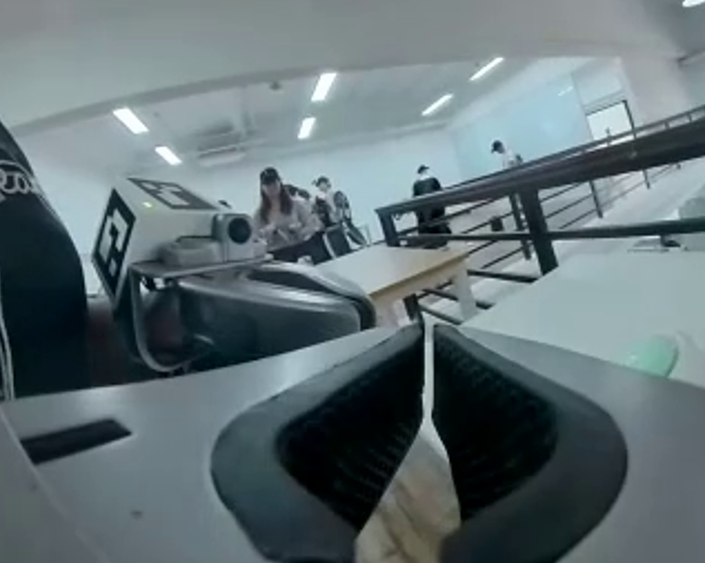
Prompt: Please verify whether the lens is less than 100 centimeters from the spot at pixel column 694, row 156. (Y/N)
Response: Y

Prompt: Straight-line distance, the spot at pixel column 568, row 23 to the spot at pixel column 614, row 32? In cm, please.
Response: 120 centimeters

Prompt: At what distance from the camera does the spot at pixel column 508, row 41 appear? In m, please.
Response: 2.87 meters

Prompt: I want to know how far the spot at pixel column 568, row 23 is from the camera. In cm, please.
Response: 296 centimeters

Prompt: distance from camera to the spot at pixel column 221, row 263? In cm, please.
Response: 23 centimeters

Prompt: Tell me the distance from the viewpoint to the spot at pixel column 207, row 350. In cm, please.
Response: 20 centimeters

